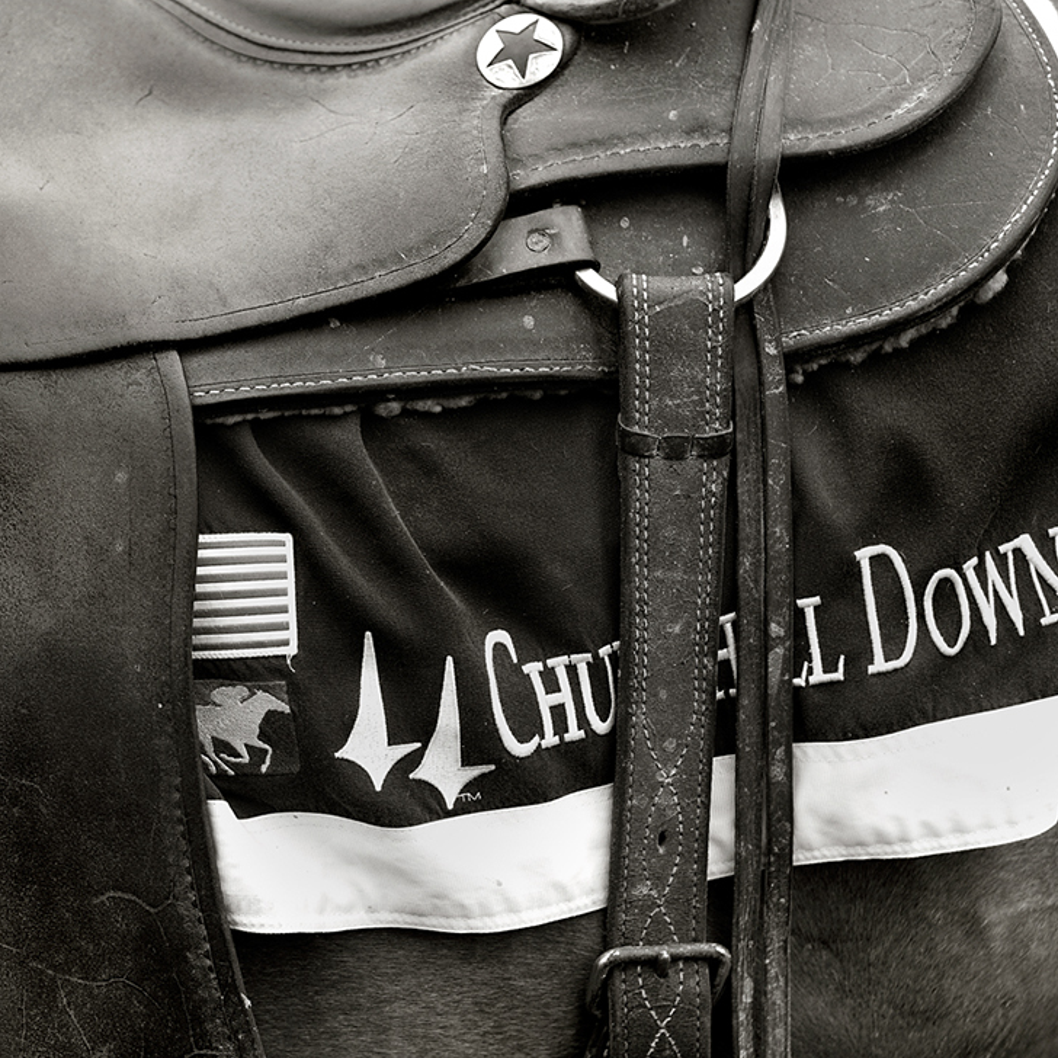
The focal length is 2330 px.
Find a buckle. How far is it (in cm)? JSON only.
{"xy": [659, 964], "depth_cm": 98.6}
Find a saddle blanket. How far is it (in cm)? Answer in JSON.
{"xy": [538, 699], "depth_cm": 97.6}
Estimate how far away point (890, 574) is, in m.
1.001
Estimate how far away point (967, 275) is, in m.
0.974
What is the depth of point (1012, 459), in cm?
100.1
